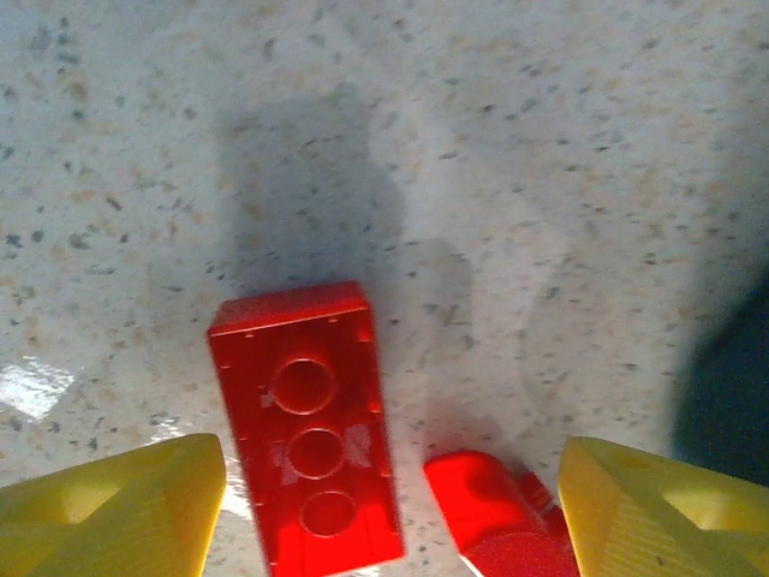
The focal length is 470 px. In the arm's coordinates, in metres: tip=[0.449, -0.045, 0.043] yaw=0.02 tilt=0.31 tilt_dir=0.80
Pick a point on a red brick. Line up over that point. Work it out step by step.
Red brick: at (306, 445)
Going straight down, the gripper lands at: (383, 439)
Gap right in the image ≈ -0.016 m
Gap up in the image ≈ 0.000 m
Image right, in the arm's axes = (cos(yaw), sin(yaw)) = (cos(0.02), sin(0.02)) = (1.000, 0.020)
Image up, in the arm's axes = (-sin(yaw), cos(yaw)) = (-0.020, 1.000)
Move = gap right * image right + gap up * image up = -0.016 * (1.000, 0.020) + 0.000 * (-0.020, 1.000) = (-0.016, 0.000) m
Goal = tip + move = (0.449, -0.045) + (-0.016, 0.000) = (0.433, -0.045) m
Distance to move = sqrt((-0.016)^2 + 0.000^2) = 0.016 m
Lined up to begin with (within 0.02 m)? 0.016 < 0.02, so yes
